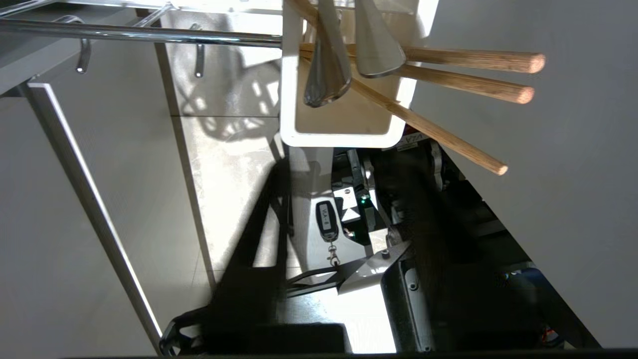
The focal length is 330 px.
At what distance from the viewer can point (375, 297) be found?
37.8 centimetres

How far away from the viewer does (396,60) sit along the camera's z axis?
0.134m

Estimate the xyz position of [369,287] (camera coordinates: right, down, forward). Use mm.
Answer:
(62, 119, 377)

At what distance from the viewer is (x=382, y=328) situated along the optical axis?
0.387 meters

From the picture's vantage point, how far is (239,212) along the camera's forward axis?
1.046 m

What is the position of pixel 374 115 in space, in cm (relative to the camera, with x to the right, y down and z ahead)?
(3.8, -4.6, 21.5)

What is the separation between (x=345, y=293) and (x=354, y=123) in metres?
0.239

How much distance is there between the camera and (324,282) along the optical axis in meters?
0.397

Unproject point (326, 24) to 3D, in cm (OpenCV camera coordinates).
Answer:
(0.4, -7.0, 14.0)

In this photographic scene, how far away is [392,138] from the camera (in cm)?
21.2

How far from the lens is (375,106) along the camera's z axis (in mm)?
216

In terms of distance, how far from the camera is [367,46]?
142 millimetres

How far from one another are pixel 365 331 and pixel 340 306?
0.143 ft

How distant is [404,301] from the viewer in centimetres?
37.8
